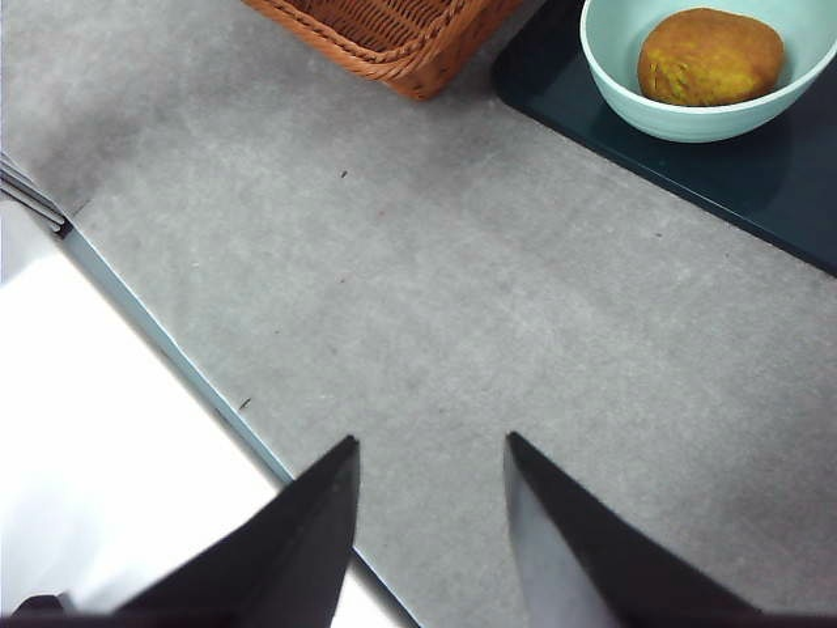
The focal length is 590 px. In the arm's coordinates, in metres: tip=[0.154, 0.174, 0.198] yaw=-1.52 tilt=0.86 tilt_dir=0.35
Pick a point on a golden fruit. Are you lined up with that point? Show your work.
Golden fruit: at (710, 56)
Where the gripper would land if lowered straight down: (547, 531)
Error right in the picture ≈ 0.102 m
Error up in the picture ≈ 0.213 m
Picture right, in the arm's axes = (cos(yaw), sin(yaw)) = (cos(-1.52), sin(-1.52)) = (0.051, -0.999)
Picture up, in the arm's axes = (-sin(yaw), cos(yaw)) = (0.999, 0.051)
Move = error right × picture right + error up × picture up = 0.102 × (0.051, -0.999) + 0.213 × (0.999, 0.051) = (0.218, -0.091) m
New position = tip + move = (0.154, 0.174) + (0.218, -0.091) = (0.372, 0.083) m
Length of the move = √(0.218² + (-0.091)²) = 0.236 m
Lined up (within 0.02 m)? 0.236 ≥ 0.02, so no
